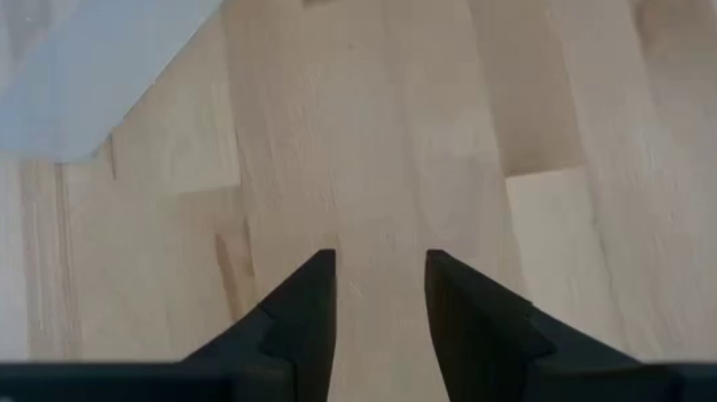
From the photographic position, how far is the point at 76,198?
0.229 meters

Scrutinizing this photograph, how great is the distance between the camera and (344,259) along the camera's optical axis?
0.232 m

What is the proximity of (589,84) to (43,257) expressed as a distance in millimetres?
315

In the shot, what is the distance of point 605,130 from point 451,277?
8.02 inches

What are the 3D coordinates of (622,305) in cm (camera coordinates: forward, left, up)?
(23.3, -14.0, -5.5)

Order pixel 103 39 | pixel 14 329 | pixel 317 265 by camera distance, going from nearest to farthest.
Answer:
pixel 317 265 < pixel 103 39 < pixel 14 329

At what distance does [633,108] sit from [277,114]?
20.0 centimetres

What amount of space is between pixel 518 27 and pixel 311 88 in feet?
0.409

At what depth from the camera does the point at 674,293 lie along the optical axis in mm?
235

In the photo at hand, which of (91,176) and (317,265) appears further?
(91,176)

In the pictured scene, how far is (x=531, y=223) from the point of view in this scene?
0.780ft

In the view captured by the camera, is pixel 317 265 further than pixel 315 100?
No

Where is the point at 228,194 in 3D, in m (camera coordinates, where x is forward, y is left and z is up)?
(0.233, 0.071, 0.004)

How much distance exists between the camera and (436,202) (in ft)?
0.778

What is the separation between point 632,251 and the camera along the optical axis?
237 mm

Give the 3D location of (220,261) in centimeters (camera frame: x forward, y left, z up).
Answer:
(22.9, 7.4, -3.2)

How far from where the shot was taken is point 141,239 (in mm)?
228

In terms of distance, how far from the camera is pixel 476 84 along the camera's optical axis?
24.6cm

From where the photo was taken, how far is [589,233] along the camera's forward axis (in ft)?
0.780

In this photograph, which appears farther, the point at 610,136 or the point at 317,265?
the point at 610,136

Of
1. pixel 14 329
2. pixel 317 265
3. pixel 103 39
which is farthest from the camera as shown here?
pixel 14 329

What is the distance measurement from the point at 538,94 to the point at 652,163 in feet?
0.240

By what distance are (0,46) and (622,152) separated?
0.355m
